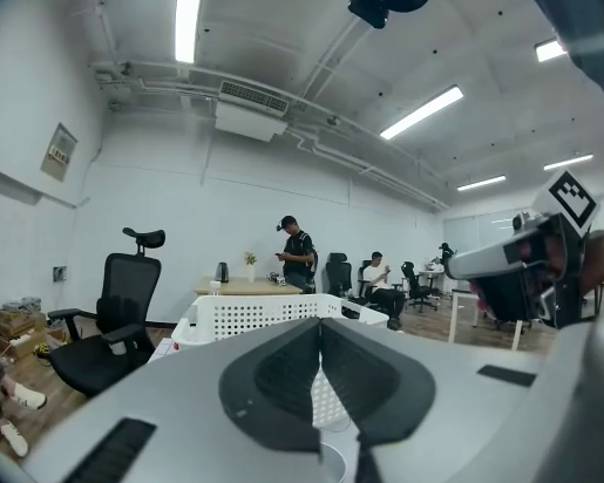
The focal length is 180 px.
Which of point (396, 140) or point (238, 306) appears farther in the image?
point (396, 140)

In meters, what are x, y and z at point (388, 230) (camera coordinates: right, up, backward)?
(1.964, 0.245, -3.739)

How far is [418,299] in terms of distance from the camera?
3.427 meters

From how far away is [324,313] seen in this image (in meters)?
0.495

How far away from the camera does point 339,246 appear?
3136mm

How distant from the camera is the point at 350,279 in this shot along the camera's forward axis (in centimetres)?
288.2

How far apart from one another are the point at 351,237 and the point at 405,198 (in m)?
2.256

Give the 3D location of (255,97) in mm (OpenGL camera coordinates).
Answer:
(-600, 1736, -1766)

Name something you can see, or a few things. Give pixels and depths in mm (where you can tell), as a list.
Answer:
- cup [337, 462]
- basket [255, 312]: 436 mm

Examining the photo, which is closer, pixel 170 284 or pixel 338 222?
pixel 170 284

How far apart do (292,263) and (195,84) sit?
103.43 inches

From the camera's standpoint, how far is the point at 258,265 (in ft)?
8.328

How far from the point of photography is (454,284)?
352.5 cm

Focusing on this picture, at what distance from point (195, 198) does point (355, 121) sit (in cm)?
298.0

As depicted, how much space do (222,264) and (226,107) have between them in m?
1.901

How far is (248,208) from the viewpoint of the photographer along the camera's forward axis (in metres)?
2.521

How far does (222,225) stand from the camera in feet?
7.729

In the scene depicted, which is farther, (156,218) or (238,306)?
(156,218)
